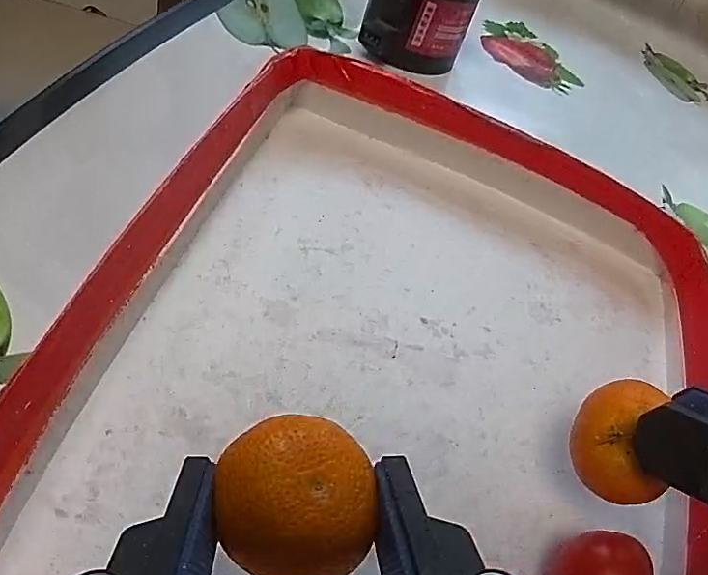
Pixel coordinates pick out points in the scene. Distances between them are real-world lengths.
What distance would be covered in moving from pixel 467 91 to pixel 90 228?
0.221 m

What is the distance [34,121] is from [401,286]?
150 mm

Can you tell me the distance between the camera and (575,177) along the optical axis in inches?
9.68

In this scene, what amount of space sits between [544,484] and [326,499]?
10.3cm

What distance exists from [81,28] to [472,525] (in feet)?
6.043

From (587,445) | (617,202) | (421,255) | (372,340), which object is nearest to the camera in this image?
(587,445)

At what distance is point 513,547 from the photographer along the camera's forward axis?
0.161 m

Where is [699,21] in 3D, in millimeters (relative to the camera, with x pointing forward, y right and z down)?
(497, 363, -276)

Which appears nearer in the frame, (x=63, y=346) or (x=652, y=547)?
(x=63, y=346)

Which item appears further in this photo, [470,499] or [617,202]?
[617,202]

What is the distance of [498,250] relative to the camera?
23.4 centimetres

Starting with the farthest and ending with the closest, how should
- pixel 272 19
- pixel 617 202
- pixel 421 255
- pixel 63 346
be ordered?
pixel 272 19 > pixel 617 202 > pixel 421 255 > pixel 63 346

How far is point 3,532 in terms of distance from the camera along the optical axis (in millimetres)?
122

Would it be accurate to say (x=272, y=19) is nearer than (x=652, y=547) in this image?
No

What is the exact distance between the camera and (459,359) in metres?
0.197

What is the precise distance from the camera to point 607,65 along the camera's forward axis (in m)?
0.407

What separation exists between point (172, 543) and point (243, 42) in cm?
23.6

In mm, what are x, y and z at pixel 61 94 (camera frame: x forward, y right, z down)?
(209, -115, -79)

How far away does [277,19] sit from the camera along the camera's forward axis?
28.4 cm

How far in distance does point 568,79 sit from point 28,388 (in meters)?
0.366

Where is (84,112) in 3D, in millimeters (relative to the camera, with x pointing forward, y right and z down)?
(193, -95, -65)

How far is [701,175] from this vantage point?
0.349 meters

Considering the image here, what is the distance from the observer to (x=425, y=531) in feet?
0.301
